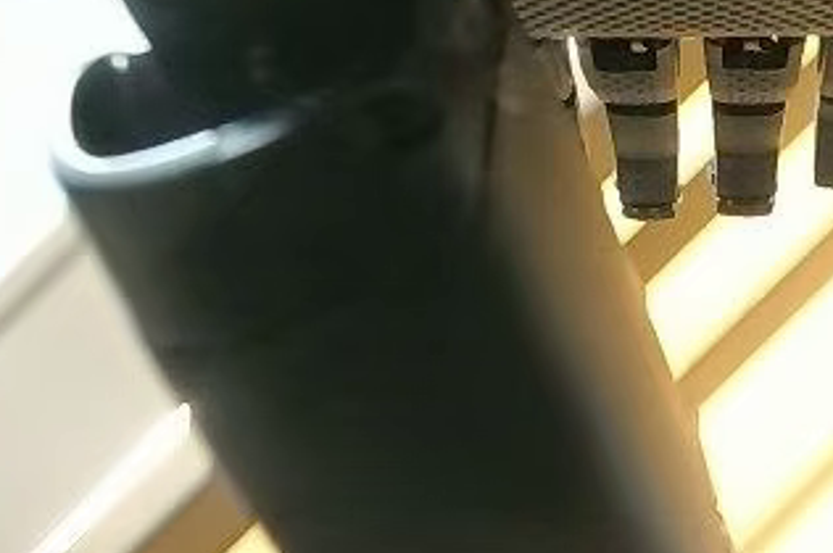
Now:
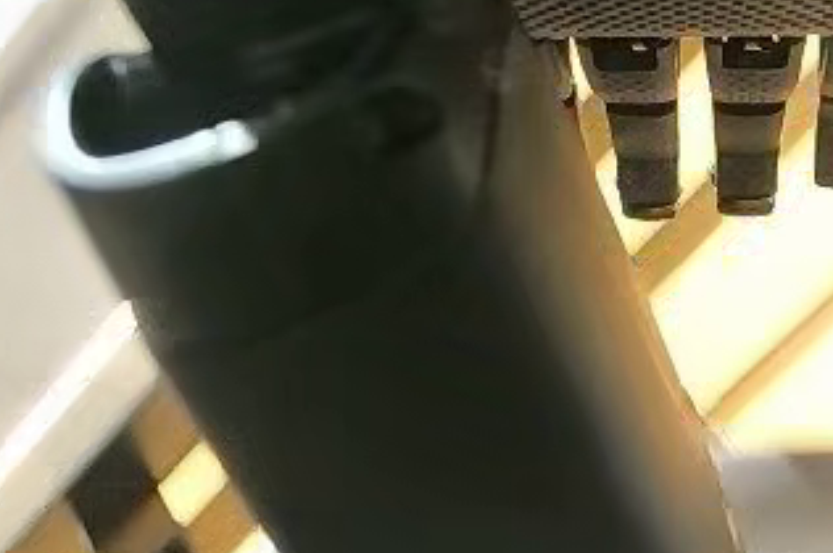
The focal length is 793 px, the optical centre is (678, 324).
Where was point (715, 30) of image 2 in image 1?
on the gripper
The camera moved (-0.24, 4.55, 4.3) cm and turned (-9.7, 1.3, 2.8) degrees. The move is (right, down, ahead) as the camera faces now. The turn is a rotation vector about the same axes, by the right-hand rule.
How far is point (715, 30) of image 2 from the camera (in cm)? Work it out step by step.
In image 1: it moves with the camera, so can't triangulate
Depth by eye ~ 8.5 cm
